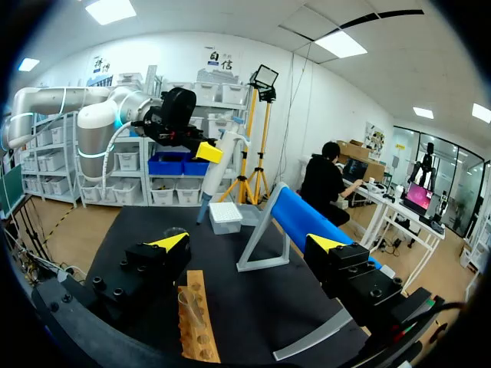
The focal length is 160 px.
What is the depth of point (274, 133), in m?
2.483
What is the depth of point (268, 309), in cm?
29.7
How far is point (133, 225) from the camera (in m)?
0.496
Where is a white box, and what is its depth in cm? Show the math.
Pixel: (225, 218)
Opposite edges: (210, 219), (242, 217)
Apparent span = sqrt((242 - 210)^2 + (219 - 217)^2) = 32 px
Physical span: about 11.4 cm
Depth = focal length * physical span / apparent span = 160 * 11.4 / 32 = 57.0 cm
